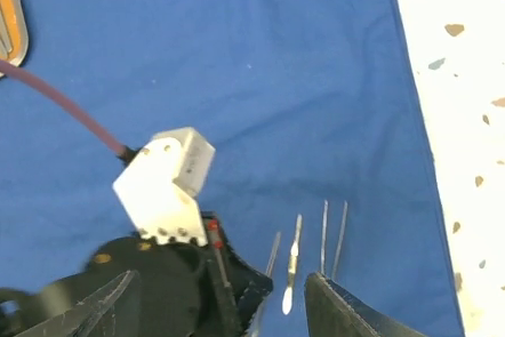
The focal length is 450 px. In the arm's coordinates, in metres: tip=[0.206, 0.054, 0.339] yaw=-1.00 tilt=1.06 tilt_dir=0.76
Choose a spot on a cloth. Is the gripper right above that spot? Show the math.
Cloth: pixel (271, 50)
Going straight down, the gripper lands at: (329, 293)
Gap right in the image ≈ -0.051 m
Gap up in the image ≈ 0.266 m
Image right, in the arm's axes = (cos(yaw), sin(yaw)) = (cos(-1.00), sin(-1.00)) = (0.540, -0.841)
Image up, in the arm's axes = (-sin(yaw), cos(yaw)) = (0.841, 0.540)
Move = gap right × image right + gap up × image up = -0.051 × (0.540, -0.841) + 0.266 × (0.841, 0.540) = (0.196, 0.187) m
Target = tip + move = (0.206, 0.054) + (0.196, 0.187) = (0.402, 0.241) m
Distance to move = √(0.196² + 0.187²) = 0.271 m
Lined up (within 0.02 m)? 0.271 ≥ 0.02, so no
